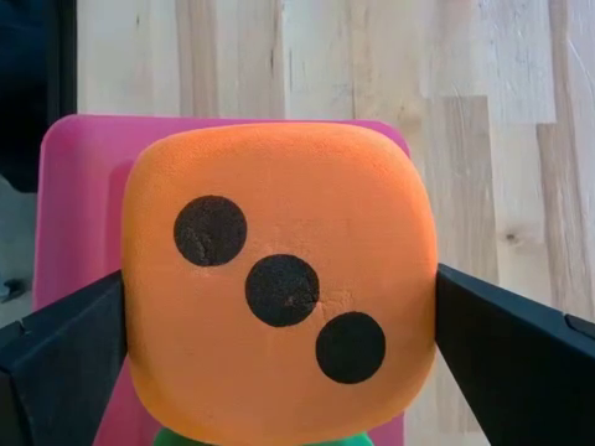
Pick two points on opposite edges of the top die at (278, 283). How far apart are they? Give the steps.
Real size ~ 7.4 cm
Edges: (126, 288), (434, 279)
Apparent size = sqrt((434 - 126)**2 + (288 - 279)**2) = 308 px
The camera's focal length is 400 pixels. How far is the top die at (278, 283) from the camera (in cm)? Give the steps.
Distance from the camera = focal length * real size / apparent size = 400 * 7.4 / 308 = 9.6 cm
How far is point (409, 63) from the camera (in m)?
0.267
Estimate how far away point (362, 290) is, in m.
0.097
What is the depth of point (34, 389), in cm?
6.4
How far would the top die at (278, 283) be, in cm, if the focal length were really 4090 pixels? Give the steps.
Distance from the camera = focal length * real size / apparent size = 4090 * 7.4 / 308 = 98.3 cm
